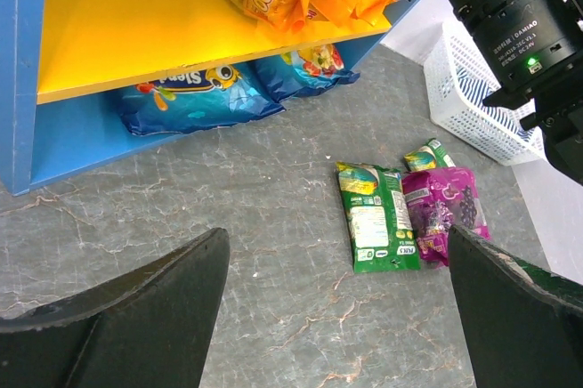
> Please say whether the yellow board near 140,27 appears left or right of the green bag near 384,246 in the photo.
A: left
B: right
A
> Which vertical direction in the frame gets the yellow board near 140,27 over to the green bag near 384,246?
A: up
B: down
B
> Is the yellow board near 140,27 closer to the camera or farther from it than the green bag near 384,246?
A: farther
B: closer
B
